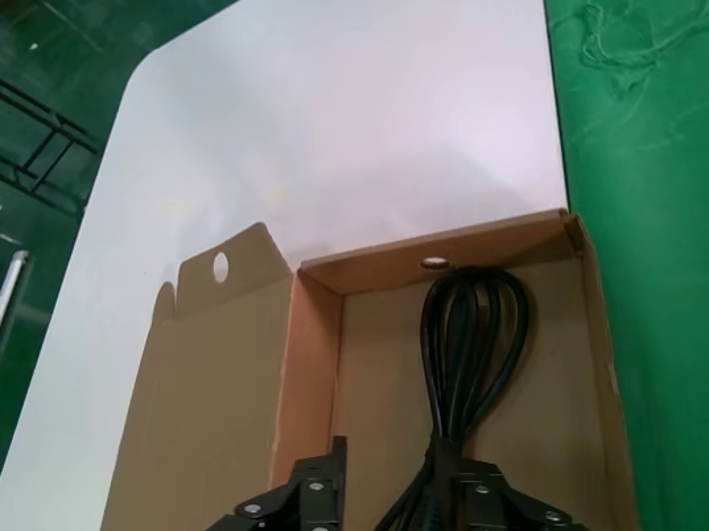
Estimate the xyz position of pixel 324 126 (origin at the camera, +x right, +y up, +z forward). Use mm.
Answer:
(-25, 115, 433)

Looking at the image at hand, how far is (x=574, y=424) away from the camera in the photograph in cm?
26.1

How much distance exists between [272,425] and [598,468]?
17.4 cm

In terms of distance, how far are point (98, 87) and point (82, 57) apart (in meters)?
0.432

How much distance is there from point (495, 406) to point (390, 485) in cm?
7.5

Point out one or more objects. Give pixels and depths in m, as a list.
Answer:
- holed lid (213, 362): 0.356 m

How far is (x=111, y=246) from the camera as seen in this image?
0.526m

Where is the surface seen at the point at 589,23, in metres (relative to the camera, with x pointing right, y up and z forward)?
(0.157, 0.162, 0.342)

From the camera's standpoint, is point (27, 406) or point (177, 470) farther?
point (27, 406)

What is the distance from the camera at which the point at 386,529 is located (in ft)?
0.904

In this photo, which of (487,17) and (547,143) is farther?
(487,17)

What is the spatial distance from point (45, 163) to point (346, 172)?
2.817m

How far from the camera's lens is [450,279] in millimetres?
315

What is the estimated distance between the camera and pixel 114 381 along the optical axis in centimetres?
45.3

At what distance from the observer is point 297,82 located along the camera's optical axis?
1.542 feet

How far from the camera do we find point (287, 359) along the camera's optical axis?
30.8cm

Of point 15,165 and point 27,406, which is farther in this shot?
point 15,165

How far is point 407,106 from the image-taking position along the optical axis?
0.394 m
